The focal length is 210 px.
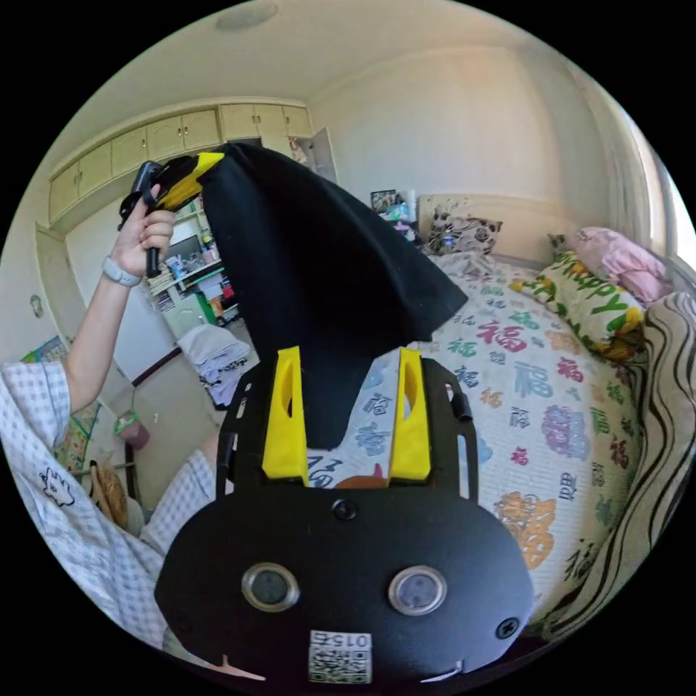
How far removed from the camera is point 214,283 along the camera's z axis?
2373mm

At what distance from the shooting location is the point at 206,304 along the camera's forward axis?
2.378m

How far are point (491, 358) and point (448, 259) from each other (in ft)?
4.252

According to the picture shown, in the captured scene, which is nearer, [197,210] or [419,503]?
[419,503]

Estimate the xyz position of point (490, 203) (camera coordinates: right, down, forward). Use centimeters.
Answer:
(146.4, -159.2, 148.3)

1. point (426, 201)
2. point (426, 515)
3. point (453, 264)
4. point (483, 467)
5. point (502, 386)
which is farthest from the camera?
point (426, 201)

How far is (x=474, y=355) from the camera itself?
28.42 inches

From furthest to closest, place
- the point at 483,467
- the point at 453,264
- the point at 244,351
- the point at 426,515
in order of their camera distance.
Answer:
the point at 453,264
the point at 244,351
the point at 483,467
the point at 426,515

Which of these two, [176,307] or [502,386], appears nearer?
[502,386]

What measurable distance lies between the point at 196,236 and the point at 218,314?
3.823 ft

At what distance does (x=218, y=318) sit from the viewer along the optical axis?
2.647 metres

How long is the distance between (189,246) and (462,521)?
3.270m

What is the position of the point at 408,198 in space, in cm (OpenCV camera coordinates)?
(70.0, -189.1, 198.3)

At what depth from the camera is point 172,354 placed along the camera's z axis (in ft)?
8.096

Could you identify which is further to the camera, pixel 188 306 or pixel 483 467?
pixel 188 306

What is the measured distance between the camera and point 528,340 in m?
0.721

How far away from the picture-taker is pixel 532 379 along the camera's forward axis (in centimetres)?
56.6

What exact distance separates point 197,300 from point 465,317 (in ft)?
9.451

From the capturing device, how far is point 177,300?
6.439ft

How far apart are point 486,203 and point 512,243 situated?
0.508 meters

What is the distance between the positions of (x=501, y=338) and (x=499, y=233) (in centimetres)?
166.7

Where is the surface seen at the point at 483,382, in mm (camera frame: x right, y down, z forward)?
(455, 89, 614)

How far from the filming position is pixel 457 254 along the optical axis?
1.607 m
